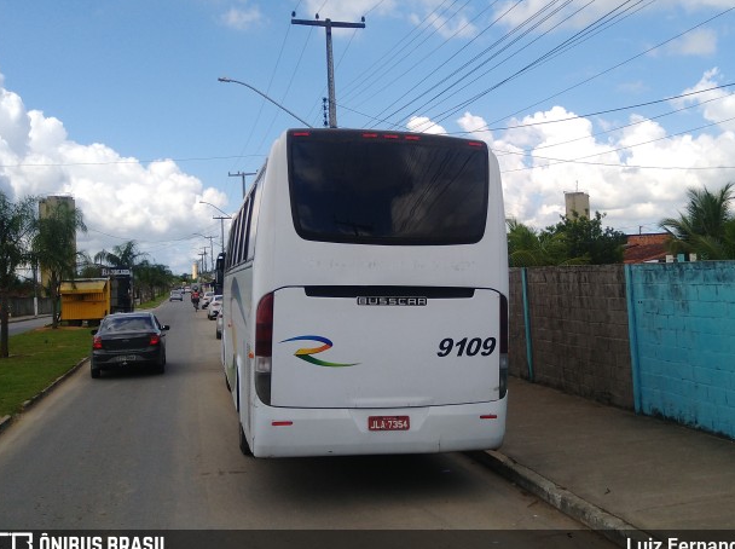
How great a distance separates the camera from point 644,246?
4378 cm

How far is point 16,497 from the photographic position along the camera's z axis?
738cm

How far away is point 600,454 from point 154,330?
1259cm

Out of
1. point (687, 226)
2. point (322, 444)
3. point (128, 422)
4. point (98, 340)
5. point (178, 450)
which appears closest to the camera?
point (322, 444)

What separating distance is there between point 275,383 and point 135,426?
551 cm

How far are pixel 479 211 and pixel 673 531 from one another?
3.25m

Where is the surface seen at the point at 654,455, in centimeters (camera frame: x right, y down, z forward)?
(307, 193, 787)

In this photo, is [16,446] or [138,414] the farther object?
[138,414]

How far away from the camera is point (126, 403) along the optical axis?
13702 mm

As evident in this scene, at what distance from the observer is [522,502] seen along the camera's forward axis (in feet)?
22.8

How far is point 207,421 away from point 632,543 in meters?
7.43

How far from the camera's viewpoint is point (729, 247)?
1397cm

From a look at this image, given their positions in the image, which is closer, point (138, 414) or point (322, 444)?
point (322, 444)

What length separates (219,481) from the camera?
7781 millimetres

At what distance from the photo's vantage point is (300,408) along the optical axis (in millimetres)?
6633

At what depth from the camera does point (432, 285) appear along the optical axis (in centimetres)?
687

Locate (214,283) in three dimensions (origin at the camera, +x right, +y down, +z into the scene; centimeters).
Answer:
(-407, 24, 1971)

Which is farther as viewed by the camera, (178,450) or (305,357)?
(178,450)

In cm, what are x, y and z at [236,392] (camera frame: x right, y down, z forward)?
(-159, 143, 898)

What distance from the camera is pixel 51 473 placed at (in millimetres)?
8376

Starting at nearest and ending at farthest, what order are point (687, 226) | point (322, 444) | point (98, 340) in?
point (322, 444), point (98, 340), point (687, 226)

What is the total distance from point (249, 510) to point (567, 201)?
41336mm

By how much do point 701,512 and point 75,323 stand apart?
134 ft
